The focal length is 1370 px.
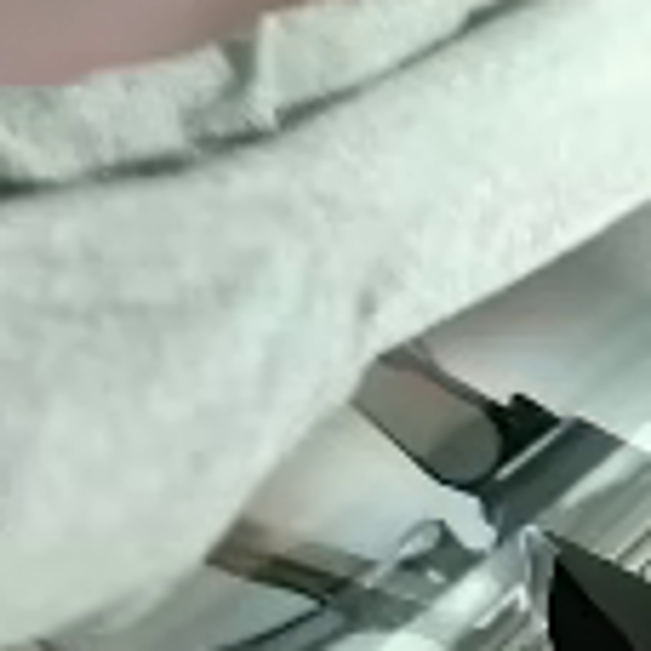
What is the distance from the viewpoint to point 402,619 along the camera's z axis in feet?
1.872

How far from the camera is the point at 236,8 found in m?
0.307

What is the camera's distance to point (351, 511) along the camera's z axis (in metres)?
0.525

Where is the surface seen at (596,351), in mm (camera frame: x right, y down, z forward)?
(128, 12, 658)

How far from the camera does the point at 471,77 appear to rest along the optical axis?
14.98 inches

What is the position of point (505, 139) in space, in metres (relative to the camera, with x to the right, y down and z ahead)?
(0.052, -0.054, 0.408)

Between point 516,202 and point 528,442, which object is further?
point 528,442

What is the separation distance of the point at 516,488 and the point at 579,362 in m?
0.066

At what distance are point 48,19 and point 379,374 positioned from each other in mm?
248

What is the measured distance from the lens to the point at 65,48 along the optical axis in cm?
27.0

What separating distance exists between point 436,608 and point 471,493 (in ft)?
0.172

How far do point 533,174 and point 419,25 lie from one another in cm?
9.1

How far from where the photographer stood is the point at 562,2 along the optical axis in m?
0.407

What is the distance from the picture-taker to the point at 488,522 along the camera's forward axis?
0.619 m

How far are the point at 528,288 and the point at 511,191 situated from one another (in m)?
0.138

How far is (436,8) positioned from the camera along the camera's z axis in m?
0.358

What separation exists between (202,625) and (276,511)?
4.7 centimetres

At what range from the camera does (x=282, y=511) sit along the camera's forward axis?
48.1 centimetres

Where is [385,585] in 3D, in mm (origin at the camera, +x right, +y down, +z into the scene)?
(25, 108, 569)
